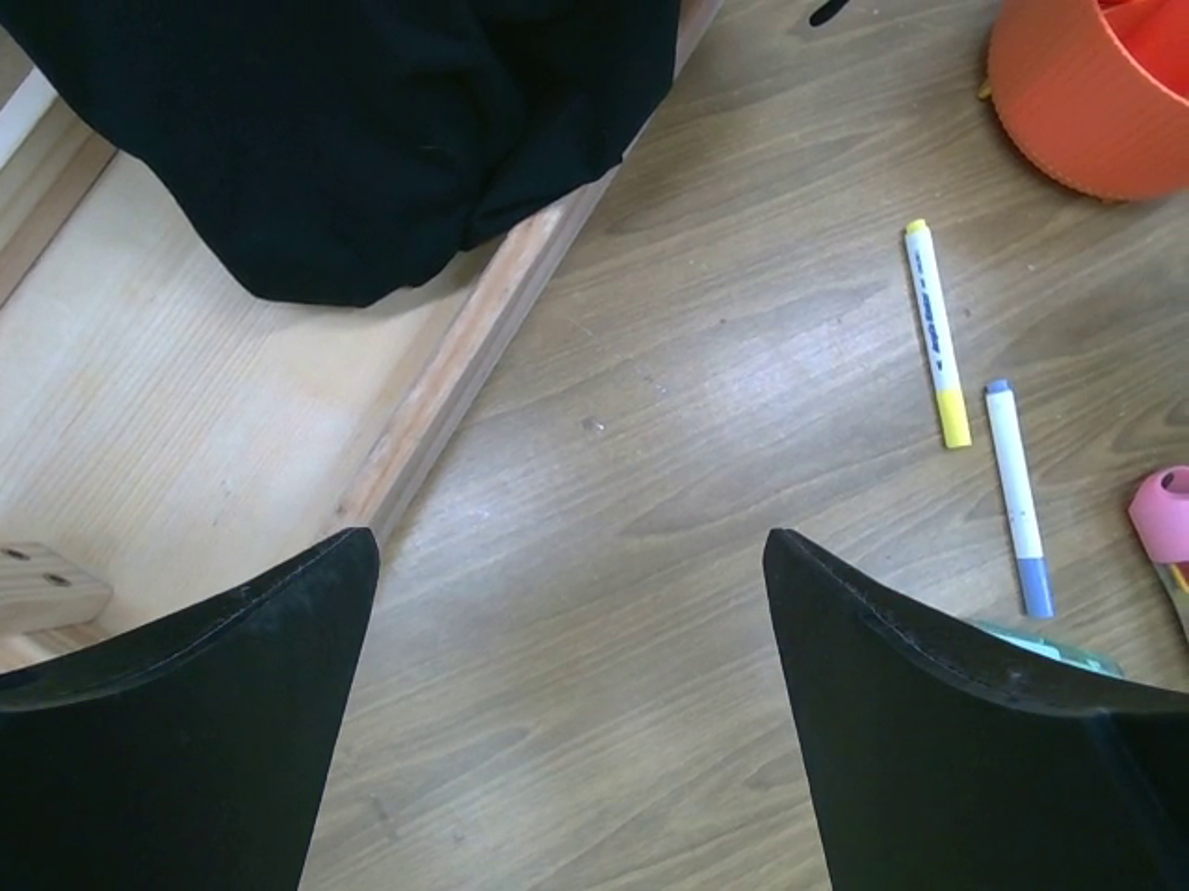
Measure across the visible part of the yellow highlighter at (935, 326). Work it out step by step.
Physical size ≈ 12.1 cm
Edge pixels: (915, 222), (959, 446)
Apparent size = √((959 − 915)² + (446 − 222)²) = 228 px
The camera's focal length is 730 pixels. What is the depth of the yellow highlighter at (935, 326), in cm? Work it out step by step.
Depth = focal length × physical size / apparent size = 730 × 12.1 / 228 = 38.7 cm
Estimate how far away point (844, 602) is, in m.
0.104
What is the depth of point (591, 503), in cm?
36.5
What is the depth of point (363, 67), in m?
0.258
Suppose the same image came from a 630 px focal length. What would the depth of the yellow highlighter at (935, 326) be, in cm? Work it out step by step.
Depth = focal length × physical size / apparent size = 630 × 12.1 / 228 = 33.4 cm
